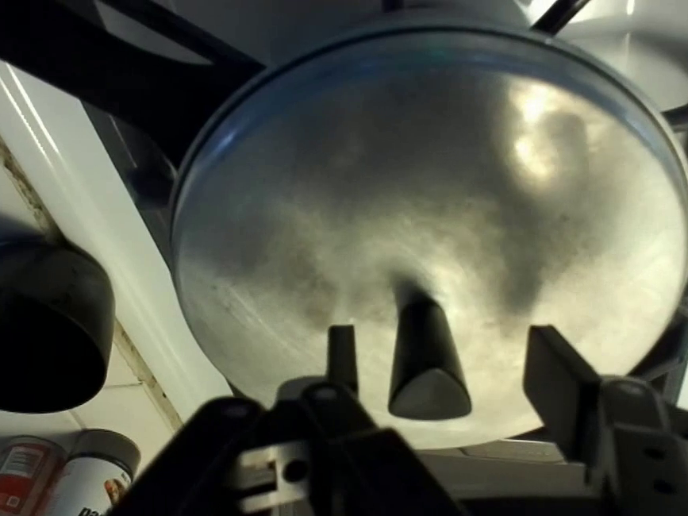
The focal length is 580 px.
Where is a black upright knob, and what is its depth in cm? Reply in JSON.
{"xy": [428, 358], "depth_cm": 15.2}
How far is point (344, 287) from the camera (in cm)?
17.2
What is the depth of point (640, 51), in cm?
23.5
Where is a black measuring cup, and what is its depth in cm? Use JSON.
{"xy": [9, 317], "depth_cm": 31.4}
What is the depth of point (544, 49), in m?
0.13
